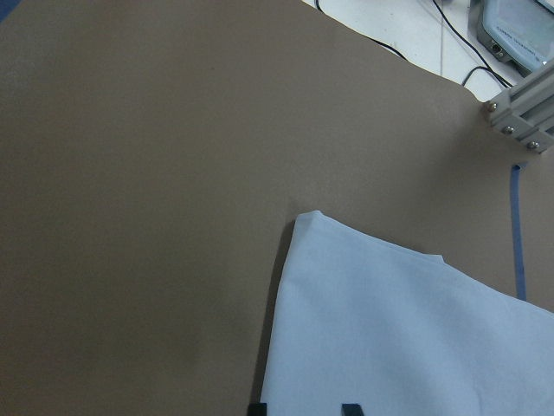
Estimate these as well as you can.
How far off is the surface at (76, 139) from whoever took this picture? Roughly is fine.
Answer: ~9 in.
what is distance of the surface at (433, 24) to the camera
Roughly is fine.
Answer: ~25 in.
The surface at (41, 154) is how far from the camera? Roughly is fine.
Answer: ~8 in.
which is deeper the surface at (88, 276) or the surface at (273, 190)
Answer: The surface at (273, 190).
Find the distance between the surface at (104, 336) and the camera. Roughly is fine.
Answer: ~7 in.
